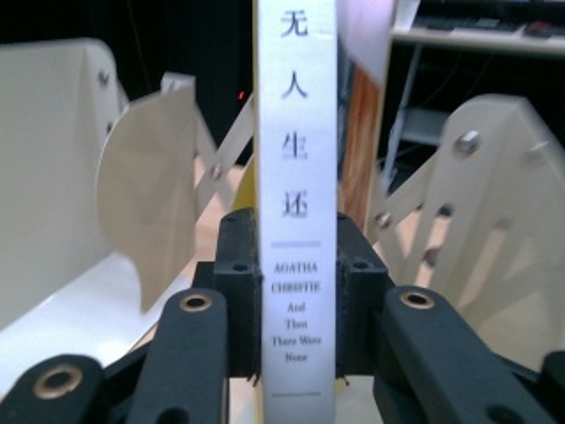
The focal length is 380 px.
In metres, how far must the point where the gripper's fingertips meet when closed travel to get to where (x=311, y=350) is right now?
0.040

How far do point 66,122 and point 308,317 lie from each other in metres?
0.241

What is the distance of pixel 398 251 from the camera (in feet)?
0.749

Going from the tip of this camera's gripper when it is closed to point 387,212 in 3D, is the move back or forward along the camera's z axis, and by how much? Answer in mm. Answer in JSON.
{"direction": "forward", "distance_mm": 108}

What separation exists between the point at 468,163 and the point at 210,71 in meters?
1.684

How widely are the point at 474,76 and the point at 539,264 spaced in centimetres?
174.2

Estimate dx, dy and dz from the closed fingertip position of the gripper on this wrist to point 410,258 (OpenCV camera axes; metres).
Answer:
(0.073, 0.018, 0.112)

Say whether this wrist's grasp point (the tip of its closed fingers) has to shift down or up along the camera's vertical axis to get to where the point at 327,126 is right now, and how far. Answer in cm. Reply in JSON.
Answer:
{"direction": "up", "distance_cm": 2.5}

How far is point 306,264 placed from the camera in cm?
7.8

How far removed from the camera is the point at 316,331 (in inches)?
3.10

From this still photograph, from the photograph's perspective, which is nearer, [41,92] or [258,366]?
[258,366]

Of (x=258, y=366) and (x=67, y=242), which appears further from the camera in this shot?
(x=67, y=242)

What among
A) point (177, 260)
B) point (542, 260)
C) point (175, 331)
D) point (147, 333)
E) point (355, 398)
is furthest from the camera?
point (177, 260)

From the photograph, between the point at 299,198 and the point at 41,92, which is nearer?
the point at 299,198

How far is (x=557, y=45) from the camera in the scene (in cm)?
125.9

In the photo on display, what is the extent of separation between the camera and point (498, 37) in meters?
1.341

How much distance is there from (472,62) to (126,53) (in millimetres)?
1416

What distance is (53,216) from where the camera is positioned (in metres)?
0.256

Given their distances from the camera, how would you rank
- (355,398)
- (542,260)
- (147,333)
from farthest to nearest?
1. (147,333)
2. (355,398)
3. (542,260)

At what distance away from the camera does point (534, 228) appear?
7.14 inches

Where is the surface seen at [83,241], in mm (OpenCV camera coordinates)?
(-156, 23, 288)

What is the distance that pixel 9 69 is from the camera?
20.5cm

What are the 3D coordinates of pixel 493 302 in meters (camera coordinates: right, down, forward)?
(0.103, 0.045, 0.197)

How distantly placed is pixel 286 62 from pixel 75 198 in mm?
250

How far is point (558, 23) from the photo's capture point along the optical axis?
1509mm

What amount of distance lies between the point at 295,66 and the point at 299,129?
0.012m

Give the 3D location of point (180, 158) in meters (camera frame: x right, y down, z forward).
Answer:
(-0.069, -0.037, 0.255)
